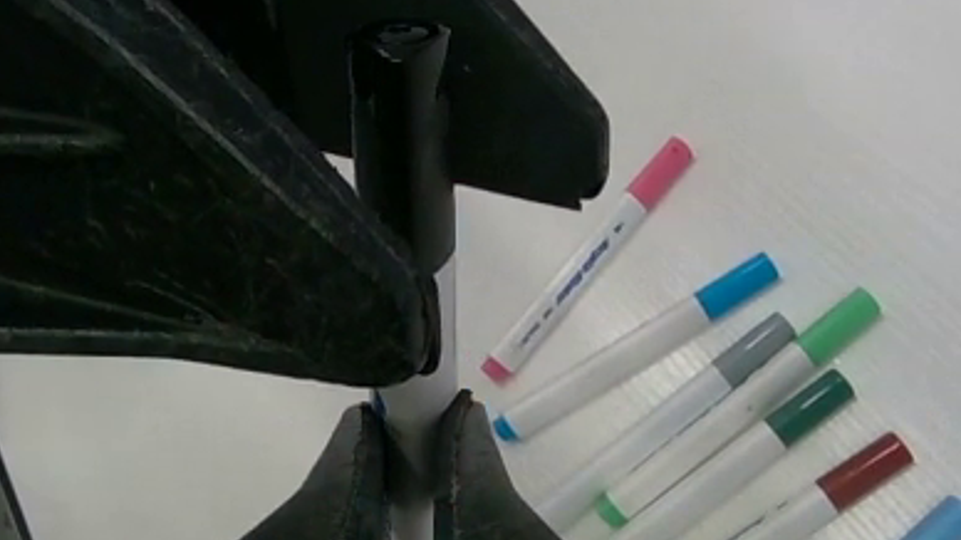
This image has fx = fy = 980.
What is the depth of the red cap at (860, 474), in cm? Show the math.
Physical size ≈ 2.9 cm
Endpoints: (827, 497), (903, 446)
Size in pixels = sqrt((903 - 827)^2 + (497 - 446)^2) = 92 px
Depth = focal length * physical size / size in pixels = 980 * 2.9 / 92 = 30.9 cm
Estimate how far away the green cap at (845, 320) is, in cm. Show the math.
Physical size ≈ 2.9 cm
Endpoints: (808, 353), (872, 298)
Size in pixels = sqrt((872 - 808)^2 + (353 - 298)^2) = 84 px
Depth = focal length * physical size / size in pixels = 980 * 2.9 / 84 = 33.8 cm
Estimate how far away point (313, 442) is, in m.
0.422
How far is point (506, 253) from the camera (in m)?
0.414
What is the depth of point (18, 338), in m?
0.109
